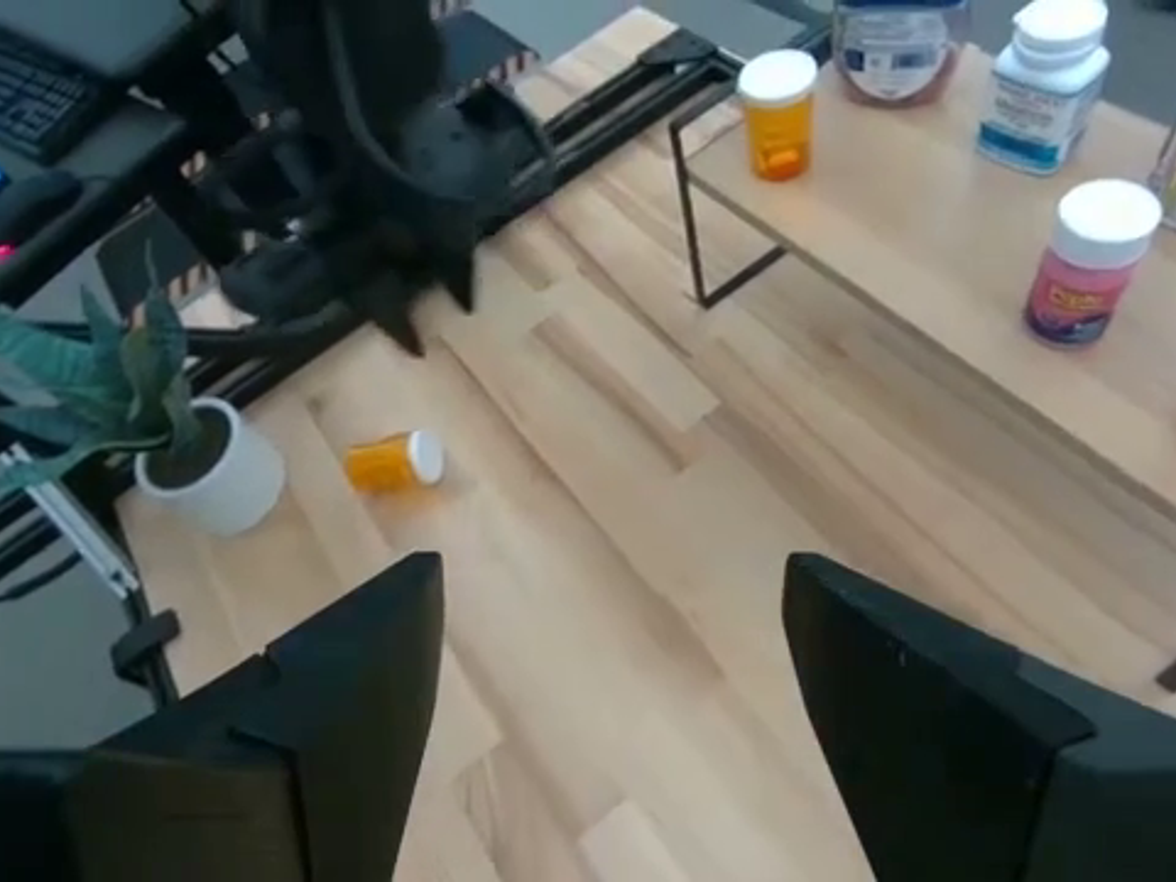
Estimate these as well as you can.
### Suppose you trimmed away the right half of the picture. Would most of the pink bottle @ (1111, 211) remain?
No

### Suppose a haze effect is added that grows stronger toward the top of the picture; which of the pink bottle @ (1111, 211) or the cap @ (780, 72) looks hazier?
The cap

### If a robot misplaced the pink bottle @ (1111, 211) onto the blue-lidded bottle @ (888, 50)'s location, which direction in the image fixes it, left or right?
Right

